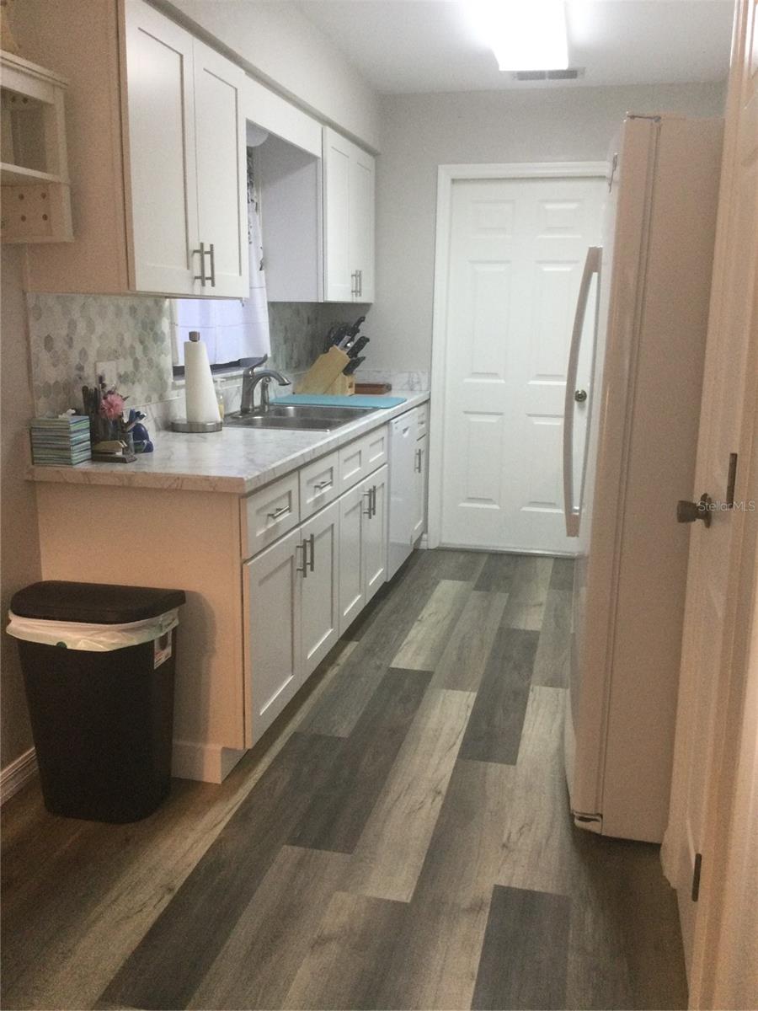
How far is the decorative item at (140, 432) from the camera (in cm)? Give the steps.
Edge pixels: (132, 409), (144, 453)
True size ≈ 14.7 cm
Size in pixels = √((144 − 132)² + (453 − 409)²) = 46 px
Focal length ≈ 900 px
Depth = focal length × true size / size in pixels = 900 × 14.7 / 46 = 287.6 cm
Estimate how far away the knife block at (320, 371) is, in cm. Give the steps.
Edge pixels: (294, 389), (354, 389)
True size ≈ 31.6 cm
Size in pixels = 354 − 294 = 60 px
Depth = focal length × true size / size in pixels = 900 × 31.6 / 60 = 474.0 cm
